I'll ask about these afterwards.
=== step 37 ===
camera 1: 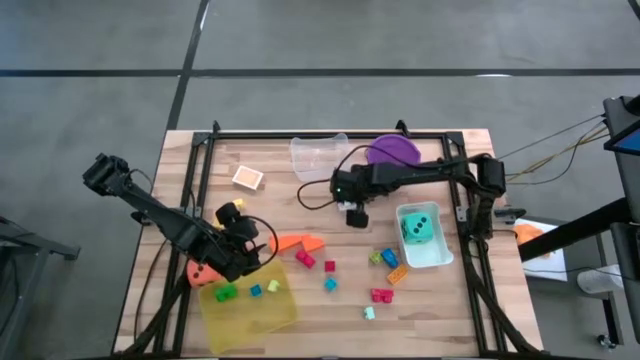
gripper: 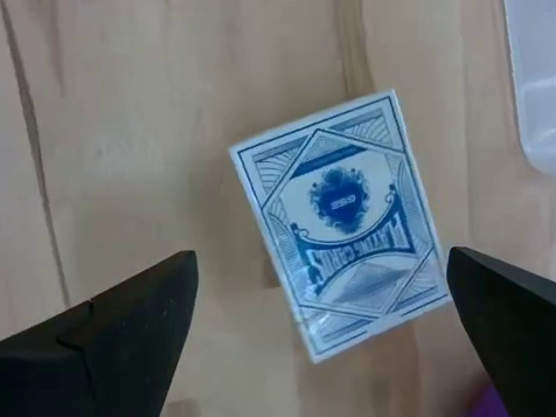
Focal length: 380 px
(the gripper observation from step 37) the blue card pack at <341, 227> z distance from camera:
5.7 inches.
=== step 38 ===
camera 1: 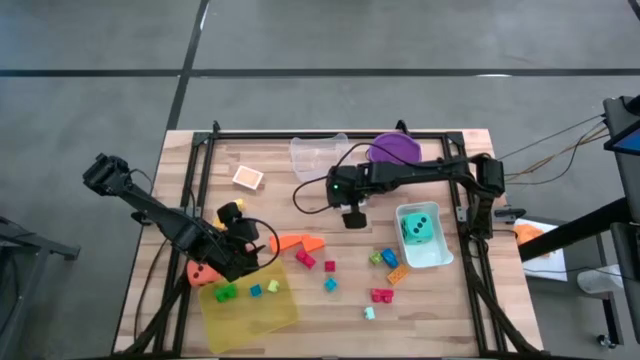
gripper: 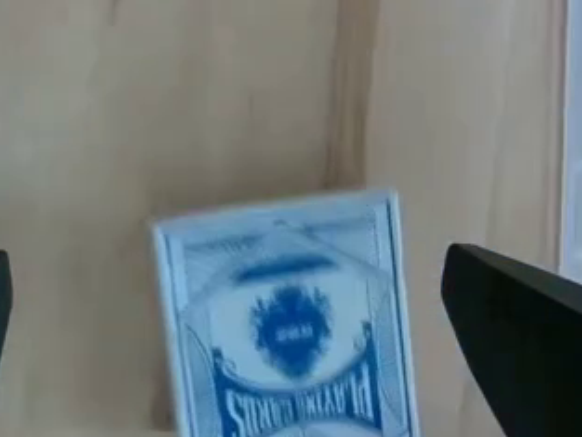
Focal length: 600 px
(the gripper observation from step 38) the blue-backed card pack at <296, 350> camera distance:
6.4 inches.
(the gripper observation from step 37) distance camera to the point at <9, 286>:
5.9 inches.
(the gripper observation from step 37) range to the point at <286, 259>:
5.7 inches.
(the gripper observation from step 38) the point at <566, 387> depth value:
3.5 inches.
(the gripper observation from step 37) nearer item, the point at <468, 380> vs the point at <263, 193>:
The point at <263, 193>.
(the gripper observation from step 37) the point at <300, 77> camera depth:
6.0 inches.
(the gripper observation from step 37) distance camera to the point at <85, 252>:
5.9 inches.
